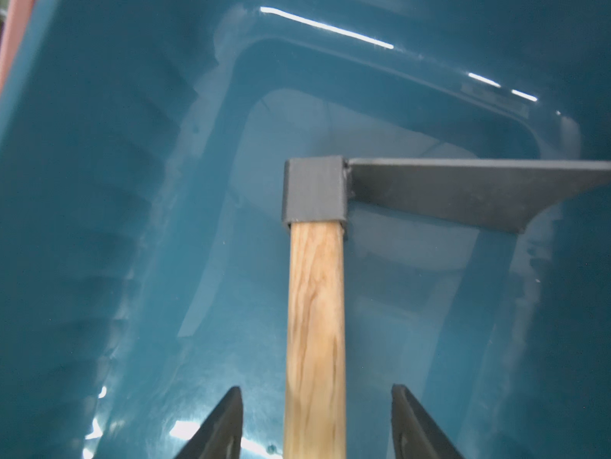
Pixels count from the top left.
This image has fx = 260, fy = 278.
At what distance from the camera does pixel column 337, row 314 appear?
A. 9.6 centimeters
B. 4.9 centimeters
A
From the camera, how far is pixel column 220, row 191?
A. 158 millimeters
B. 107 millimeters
A
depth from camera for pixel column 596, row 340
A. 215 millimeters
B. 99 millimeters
B
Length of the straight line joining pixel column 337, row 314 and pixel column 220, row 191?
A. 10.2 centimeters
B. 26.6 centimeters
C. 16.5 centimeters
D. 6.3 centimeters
A
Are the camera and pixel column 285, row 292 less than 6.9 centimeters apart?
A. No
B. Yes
A
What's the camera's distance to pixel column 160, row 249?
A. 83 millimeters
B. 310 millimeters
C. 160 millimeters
C
